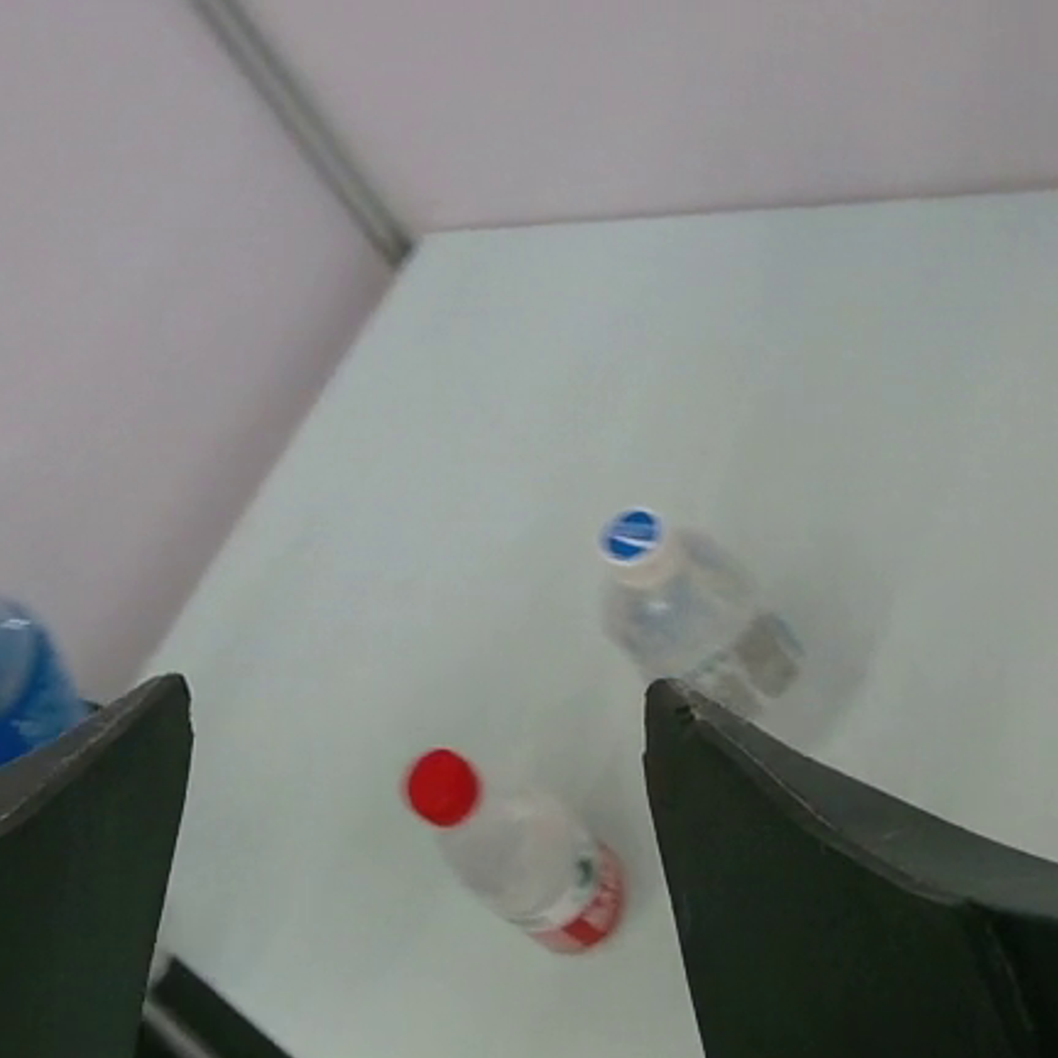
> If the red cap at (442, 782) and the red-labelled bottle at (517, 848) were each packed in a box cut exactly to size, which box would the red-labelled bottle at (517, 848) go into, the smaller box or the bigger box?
the bigger box
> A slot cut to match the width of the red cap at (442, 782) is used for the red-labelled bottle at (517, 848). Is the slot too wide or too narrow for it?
too narrow
